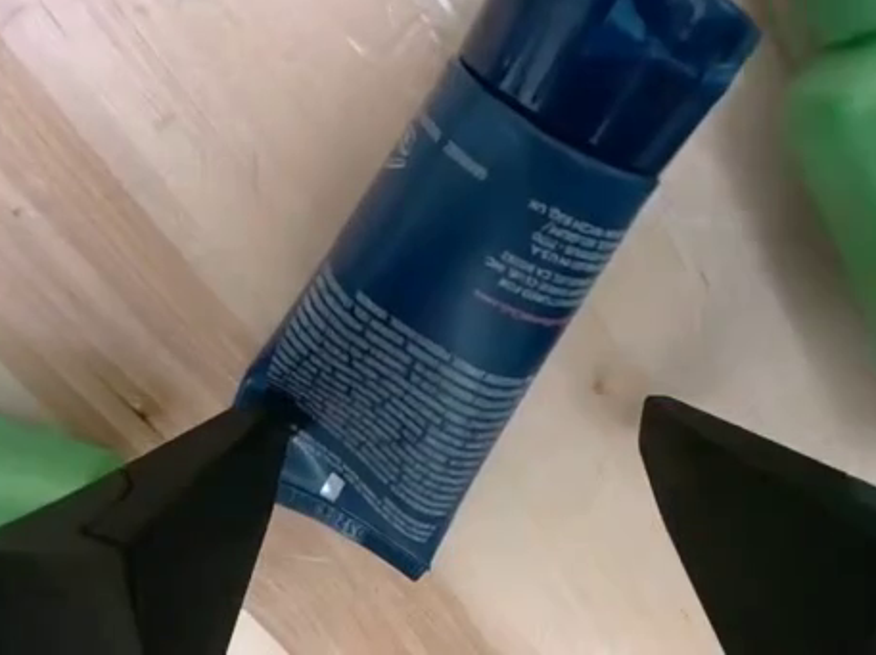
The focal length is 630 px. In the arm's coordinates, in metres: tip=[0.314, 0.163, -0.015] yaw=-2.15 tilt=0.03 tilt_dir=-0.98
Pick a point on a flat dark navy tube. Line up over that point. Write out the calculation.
Flat dark navy tube: pixel (505, 253)
Where the gripper would land: (468, 420)
Error right in the picture: about 0.001 m
Error up in the picture: about 0.034 m
Picture right, in the arm's axes = (cos(yaw), sin(yaw)) = (cos(-2.15), sin(-2.15)) = (-0.547, -0.837)
Picture up, in the arm's axes = (-sin(yaw), cos(yaw)) = (0.837, -0.547)
Move = error right * picture right + error up * picture up = 0.001 * (-0.547, -0.837) + 0.034 * (0.837, -0.547) = (0.028, -0.019) m
Target = tip + move = (0.314, 0.163) + (0.028, -0.019) = (0.342, 0.144) m
Distance to move = sqrt(0.028^2 + (-0.019)^2) = 0.034 m
Lined up before moving (within 0.02 m)? 0.034 >= 0.02, so no
